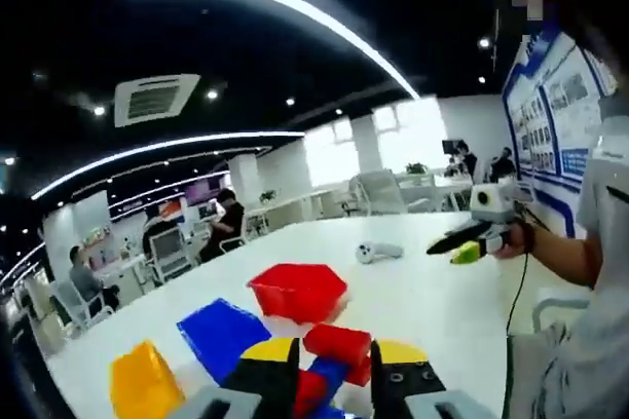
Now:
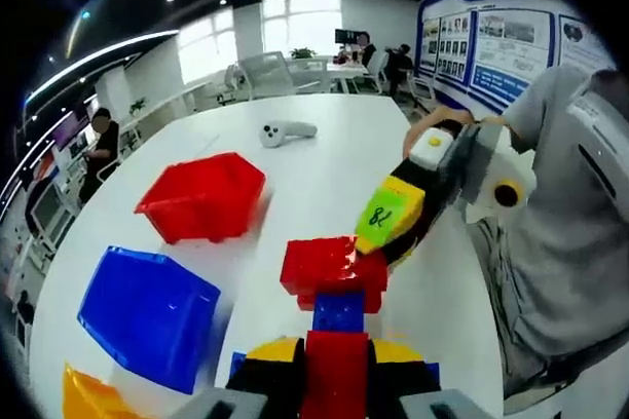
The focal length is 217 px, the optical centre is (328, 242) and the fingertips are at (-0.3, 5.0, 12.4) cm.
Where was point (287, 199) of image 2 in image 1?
[359, 307]
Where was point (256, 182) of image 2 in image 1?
[338, 289]
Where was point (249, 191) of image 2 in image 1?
[330, 295]
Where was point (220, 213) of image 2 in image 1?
[305, 305]
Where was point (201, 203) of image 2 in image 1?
[291, 294]
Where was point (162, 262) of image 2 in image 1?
[253, 319]
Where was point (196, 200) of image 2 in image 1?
[288, 291]
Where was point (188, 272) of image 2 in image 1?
[268, 329]
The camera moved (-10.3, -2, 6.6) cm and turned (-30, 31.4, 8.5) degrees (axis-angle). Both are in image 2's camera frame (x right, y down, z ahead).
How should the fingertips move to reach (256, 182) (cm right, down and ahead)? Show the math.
Same point in image 1: (338, 289)
Lens distortion: too large to triangulate
Depth by eye ≈ 29.8 cm
Right of the camera ≈ -10.6 cm
Down from the camera ≈ -8.9 cm
Offset = (right, down, depth) - fingertips = (-10.6, -8.9, 29.8) - (-0.3, 5.0, 12.4) = (-10.3, -13.9, 17.4) cm
Is that point where the fingertips would close? no
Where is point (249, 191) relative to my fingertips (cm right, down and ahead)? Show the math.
Same point in image 1: (330, 295)
Lens distortion: too large to triangulate
Depth by eye ≈ 27.7 cm
Right of the camera ≈ -10.9 cm
Down from the camera ≈ -7.0 cm
Offset = (right, down, depth) - fingertips = (-10.9, -7.0, 27.7) - (-0.3, 5.0, 12.4) = (-10.6, -12.0, 15.3) cm
Is that point where the fingertips would close? no
